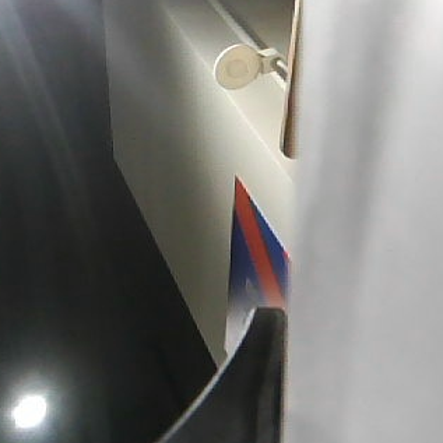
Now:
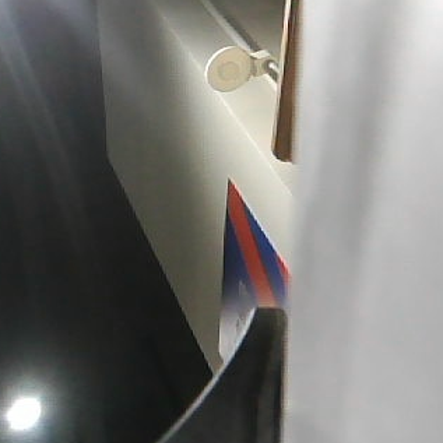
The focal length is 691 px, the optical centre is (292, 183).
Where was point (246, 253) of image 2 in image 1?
[254, 250]
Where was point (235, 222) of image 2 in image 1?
[242, 220]
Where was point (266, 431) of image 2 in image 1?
on the gripper
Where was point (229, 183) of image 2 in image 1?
[236, 181]
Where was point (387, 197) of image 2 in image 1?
moved
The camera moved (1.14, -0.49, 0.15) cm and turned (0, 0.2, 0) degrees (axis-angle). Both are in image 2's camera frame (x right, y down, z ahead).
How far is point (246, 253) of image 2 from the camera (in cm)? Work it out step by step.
Match in image 1: (254, 250)
Lens distortion: small
With the camera's turn undone = (254, 250) rotated by (0, -0.2, 0) degrees = (252, 250)
Shift in x = 252 - 246 = 6 px, too small to triangulate
Depth by eye ≈ 158.9 cm
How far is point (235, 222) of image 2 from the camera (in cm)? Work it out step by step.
Match in image 1: (242, 220)
Lens distortion: small
With the camera's turn undone = (242, 220) rotated by (0, -0.2, 0) degrees = (240, 220)
Shift in x = 240 - 235 = 5 px, too small to triangulate
Depth by eye ≈ 161.3 cm
